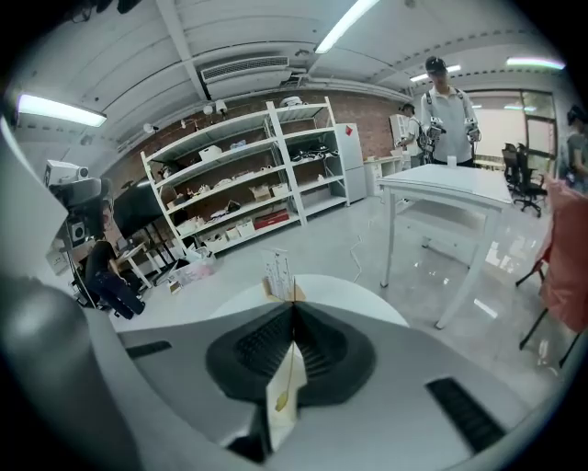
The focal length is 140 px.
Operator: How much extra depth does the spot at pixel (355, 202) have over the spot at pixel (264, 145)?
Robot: 0.74m.
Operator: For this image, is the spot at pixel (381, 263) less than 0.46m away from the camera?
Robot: No.
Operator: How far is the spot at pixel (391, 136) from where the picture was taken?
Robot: 3.02m.
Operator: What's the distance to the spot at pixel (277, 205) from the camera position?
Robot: 2.69m.
